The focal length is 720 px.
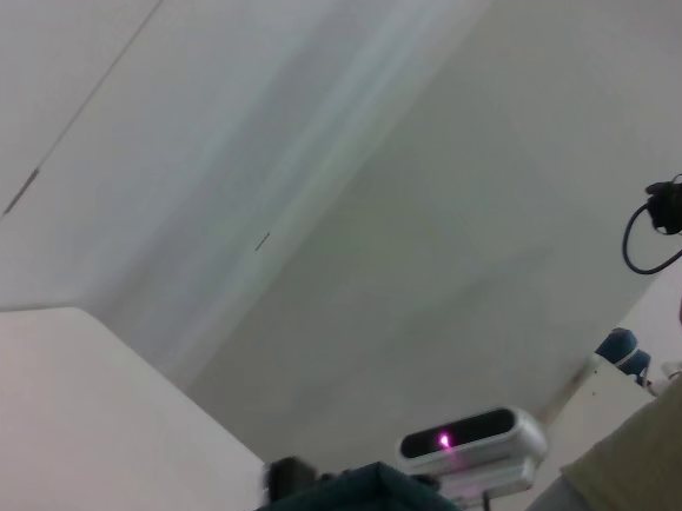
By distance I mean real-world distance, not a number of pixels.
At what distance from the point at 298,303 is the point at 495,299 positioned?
1.472 feet

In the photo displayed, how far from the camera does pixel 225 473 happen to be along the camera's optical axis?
0.68m

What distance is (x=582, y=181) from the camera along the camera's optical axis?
5.352 ft

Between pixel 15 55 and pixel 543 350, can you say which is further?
pixel 543 350

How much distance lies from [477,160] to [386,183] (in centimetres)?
21.0

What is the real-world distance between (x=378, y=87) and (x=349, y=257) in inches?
19.57

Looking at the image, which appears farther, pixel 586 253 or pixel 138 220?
pixel 586 253

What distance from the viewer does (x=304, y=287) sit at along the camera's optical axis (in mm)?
1641

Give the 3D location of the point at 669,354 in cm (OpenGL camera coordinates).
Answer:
(87.6, -26.6, -194.6)

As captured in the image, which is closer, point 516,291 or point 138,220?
point 138,220

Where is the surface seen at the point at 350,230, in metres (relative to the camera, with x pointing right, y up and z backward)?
(0.022, 0.058, -1.640)

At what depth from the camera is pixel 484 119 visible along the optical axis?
1631 millimetres

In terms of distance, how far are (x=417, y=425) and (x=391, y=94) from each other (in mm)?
751

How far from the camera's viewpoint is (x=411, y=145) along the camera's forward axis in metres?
1.64

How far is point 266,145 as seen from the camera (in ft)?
3.10

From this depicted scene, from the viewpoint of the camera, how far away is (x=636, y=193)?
163.2cm

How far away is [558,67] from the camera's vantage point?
1624 mm

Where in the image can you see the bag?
(350, 508)
